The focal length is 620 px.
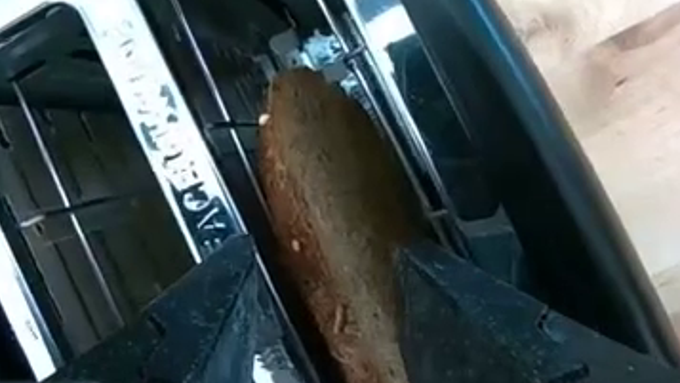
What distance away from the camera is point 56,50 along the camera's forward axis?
11.5 centimetres

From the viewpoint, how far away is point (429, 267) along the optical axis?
0.091 metres

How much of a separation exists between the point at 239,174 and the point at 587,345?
6.2cm

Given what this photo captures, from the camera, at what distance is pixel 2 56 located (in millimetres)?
108

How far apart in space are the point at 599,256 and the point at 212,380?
60 millimetres

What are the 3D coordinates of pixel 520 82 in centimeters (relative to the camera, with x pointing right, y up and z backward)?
(2.6, 1.6, -9.4)

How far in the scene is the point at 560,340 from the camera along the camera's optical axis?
0.071 metres

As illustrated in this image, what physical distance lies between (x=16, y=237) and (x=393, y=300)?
0.071m

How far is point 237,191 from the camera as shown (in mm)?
106

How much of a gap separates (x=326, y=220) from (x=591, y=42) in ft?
0.576

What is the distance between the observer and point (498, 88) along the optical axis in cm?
9.4

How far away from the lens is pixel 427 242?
0.102 m

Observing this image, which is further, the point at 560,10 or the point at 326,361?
the point at 560,10

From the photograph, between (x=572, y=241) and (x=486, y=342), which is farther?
(x=572, y=241)

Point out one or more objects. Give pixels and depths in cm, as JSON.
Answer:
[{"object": "brown toast slice", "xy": [320, 216], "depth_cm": 10.9}]

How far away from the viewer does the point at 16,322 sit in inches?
4.27

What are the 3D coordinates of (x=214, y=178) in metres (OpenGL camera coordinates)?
(-0.021, 0.002, -0.103)

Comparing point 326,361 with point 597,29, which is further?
point 597,29
